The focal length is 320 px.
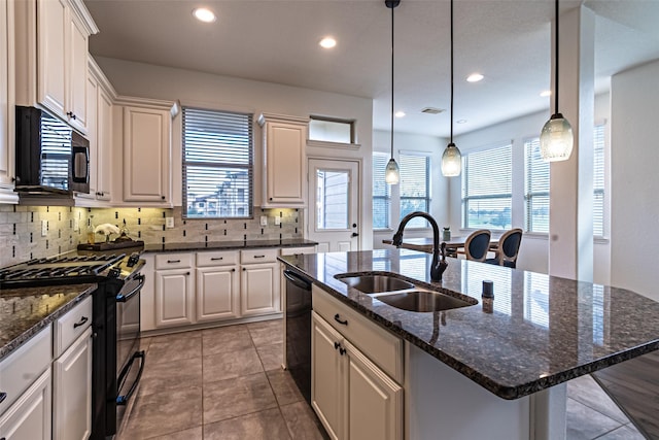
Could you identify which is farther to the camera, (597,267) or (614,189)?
(597,267)

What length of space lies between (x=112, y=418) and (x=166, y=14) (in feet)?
10.1

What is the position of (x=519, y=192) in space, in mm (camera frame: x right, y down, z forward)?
(3435, -503, 5730)

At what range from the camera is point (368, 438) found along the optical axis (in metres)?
1.29

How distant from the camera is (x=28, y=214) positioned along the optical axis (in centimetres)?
221

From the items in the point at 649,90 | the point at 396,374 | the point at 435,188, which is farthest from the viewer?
the point at 435,188

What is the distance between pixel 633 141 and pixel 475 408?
4.33 meters

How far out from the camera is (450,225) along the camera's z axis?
23.7 ft

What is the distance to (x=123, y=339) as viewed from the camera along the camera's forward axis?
1997 millimetres

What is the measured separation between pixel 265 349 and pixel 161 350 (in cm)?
98

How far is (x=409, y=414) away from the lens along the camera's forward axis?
106cm

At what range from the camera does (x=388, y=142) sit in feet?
21.7

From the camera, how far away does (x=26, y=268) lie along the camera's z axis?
1.94 meters

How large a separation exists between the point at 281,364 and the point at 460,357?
2.20 meters

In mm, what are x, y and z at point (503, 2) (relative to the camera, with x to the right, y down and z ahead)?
(1437, -1799, 2625)

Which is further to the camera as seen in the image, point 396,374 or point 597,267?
point 597,267

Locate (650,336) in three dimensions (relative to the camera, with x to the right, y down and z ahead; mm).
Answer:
(984, 357, 972)

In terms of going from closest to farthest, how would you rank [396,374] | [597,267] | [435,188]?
[396,374] < [597,267] < [435,188]

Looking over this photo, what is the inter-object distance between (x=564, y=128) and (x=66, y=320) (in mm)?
2591

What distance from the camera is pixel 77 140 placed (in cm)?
214

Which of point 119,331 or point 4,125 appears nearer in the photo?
point 4,125

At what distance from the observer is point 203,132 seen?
13.0ft

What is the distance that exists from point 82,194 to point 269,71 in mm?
2482
